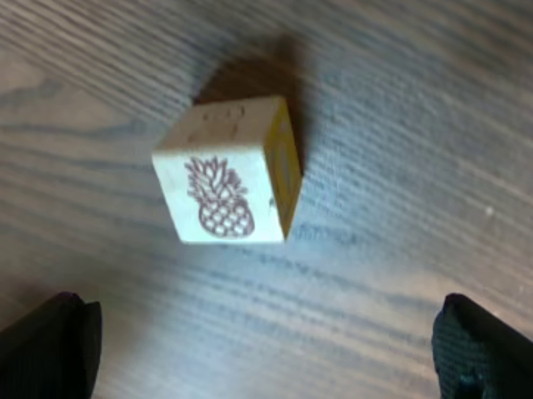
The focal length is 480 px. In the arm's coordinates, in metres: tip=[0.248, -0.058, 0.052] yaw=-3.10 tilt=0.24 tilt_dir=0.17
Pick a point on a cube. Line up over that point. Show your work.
Cube: pixel (226, 161)
Going straight down, the gripper lands at: (275, 229)
Offset right in the picture: about -0.013 m
Offset up in the picture: about 0.019 m
Picture right, in the arm's axes = (cos(yaw), sin(yaw)) = (cos(-3.10), sin(-3.10)) = (-0.999, -0.042)
Picture up, in the arm's axes = (-sin(yaw), cos(yaw)) = (0.042, -0.999)
Move = offset right * picture right + offset up * picture up = -0.013 * (-0.999, -0.042) + 0.019 * (0.042, -0.999) = (0.014, -0.018) m
New position = tip + move = (0.248, -0.058) + (0.014, -0.018) = (0.262, -0.076) m
Distance to move = sqrt(0.014^2 + (-0.018)^2) = 0.023 m
Lined up already (within 0.02 m)? 0.023 >= 0.02, so no
